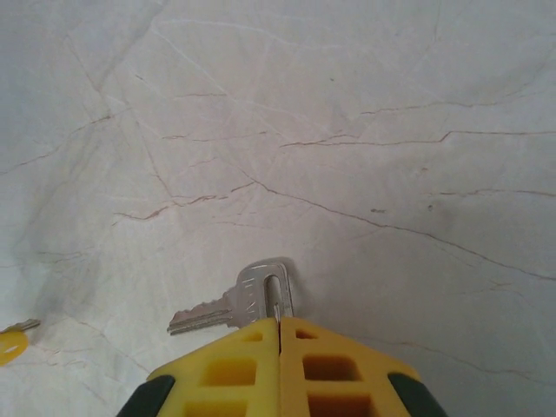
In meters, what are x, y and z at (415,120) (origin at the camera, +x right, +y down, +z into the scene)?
(0.041, -0.026, 0.099)

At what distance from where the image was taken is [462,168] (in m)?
0.093

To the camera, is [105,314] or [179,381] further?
[105,314]

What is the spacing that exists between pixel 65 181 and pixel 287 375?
0.489ft

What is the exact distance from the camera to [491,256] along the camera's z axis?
89mm

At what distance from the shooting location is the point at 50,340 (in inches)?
6.14

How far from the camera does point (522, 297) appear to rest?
0.085 meters

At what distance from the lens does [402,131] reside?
10.1cm

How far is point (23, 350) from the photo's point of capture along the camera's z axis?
159 mm

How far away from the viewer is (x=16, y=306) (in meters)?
0.169

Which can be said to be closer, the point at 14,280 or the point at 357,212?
the point at 357,212

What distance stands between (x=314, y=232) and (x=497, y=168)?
53 mm

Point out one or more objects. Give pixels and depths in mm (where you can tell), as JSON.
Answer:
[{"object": "plain silver key", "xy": [247, 303], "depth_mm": 115}, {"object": "yellow-headed key", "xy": [10, 343]}]

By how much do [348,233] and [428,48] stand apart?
0.060 m

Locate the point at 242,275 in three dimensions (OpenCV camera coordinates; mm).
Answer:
(-11, 23, 118)

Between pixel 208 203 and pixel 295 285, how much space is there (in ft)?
0.145

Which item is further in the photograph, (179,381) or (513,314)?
(513,314)

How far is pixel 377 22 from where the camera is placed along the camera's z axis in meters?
0.107
